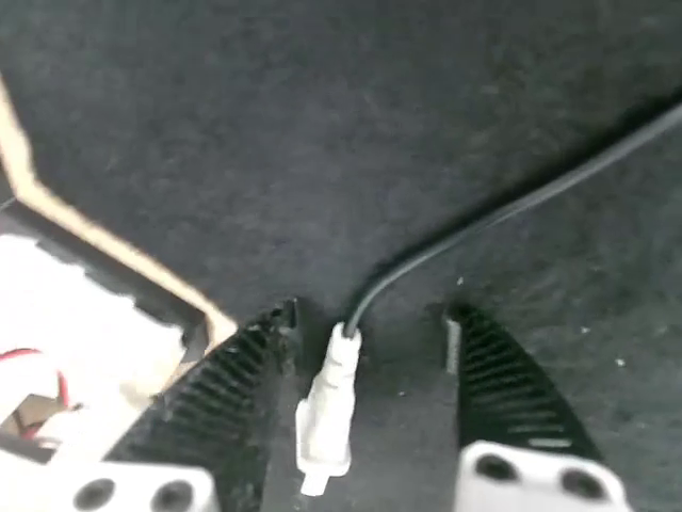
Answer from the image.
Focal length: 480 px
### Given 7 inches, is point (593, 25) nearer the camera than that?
Yes.

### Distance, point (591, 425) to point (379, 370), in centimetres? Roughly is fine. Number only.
6

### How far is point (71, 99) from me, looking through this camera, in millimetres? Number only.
107

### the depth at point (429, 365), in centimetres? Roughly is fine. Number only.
13

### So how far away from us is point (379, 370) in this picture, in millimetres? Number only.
133

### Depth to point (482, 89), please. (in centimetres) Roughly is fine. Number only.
9

